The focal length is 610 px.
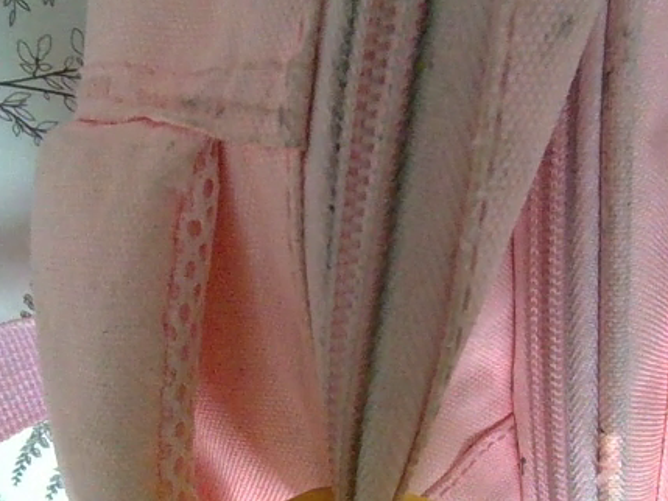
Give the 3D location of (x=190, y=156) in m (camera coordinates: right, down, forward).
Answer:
(-0.020, -0.013, 0.087)

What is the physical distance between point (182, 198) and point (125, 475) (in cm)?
4.4

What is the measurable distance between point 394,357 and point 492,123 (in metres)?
0.030

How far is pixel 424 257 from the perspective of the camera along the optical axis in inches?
2.87

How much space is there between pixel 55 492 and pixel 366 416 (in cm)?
14.8

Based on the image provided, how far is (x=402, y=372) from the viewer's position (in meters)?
0.074

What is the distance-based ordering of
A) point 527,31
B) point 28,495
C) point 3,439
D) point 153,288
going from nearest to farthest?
point 527,31, point 153,288, point 3,439, point 28,495

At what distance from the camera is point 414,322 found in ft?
0.242

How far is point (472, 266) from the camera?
0.237 feet

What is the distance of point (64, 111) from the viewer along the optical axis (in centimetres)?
14.8

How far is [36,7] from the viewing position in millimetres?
138

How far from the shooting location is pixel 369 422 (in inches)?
2.98

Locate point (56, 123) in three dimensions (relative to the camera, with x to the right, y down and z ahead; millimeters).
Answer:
(-66, -30, 148)

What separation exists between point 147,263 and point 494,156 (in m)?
0.050

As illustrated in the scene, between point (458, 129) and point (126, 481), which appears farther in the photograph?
point (126, 481)

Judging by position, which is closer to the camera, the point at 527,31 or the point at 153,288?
the point at 527,31

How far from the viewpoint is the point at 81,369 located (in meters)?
0.091
